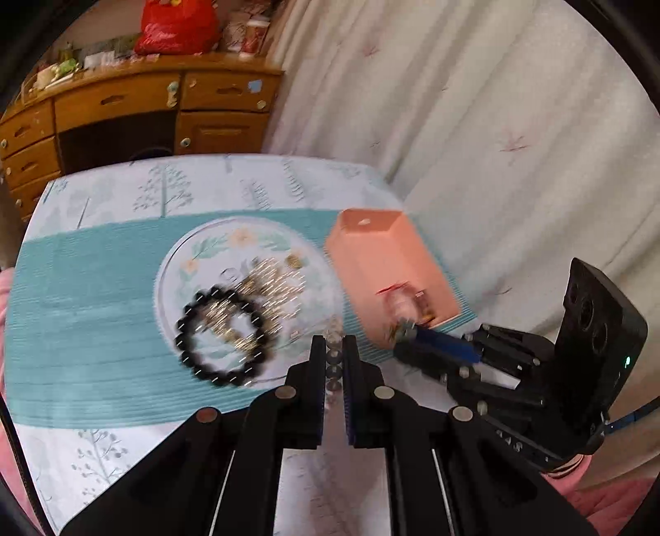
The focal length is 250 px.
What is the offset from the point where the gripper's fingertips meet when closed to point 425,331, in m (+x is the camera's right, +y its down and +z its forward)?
(0.066, 0.000, 0.031)

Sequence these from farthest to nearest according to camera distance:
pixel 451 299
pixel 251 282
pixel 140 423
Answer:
1. pixel 451 299
2. pixel 251 282
3. pixel 140 423

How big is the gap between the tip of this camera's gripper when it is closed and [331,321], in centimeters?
14.1

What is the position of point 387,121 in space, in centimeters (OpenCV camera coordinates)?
(13.4, -35.9, 48.5)

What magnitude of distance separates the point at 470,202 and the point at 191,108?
2.808 feet

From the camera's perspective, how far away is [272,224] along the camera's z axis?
1.037ft

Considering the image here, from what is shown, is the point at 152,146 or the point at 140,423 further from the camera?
the point at 152,146

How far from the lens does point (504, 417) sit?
10.0 cm

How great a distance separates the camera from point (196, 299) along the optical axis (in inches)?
8.13

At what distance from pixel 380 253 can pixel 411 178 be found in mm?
250

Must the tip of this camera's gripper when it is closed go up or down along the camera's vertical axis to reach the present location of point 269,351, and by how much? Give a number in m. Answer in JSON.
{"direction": "down", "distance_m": 0.033}

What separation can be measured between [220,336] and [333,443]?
0.143m

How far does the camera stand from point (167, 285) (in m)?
0.219

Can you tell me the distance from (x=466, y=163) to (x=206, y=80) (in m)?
0.784

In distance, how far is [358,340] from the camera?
0.890 ft

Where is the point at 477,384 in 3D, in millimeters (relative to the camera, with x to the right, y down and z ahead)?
(88, 62, 122)

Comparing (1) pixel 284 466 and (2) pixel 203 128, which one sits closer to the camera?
(1) pixel 284 466

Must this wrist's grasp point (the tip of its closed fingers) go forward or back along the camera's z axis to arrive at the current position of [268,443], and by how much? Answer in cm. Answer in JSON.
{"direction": "back", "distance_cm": 7.3}

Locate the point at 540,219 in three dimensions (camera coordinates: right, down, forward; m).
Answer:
(0.307, -0.087, 0.263)

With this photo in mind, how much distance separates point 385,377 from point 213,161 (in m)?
0.394

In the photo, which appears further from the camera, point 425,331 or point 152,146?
point 152,146

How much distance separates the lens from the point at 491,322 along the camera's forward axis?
1.174ft

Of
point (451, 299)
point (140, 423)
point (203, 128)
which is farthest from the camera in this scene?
point (203, 128)

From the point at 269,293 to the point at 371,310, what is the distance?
4.24 inches

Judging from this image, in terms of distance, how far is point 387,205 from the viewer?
45.2 cm

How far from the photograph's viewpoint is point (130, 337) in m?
0.176

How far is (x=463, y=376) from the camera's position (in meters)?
0.129
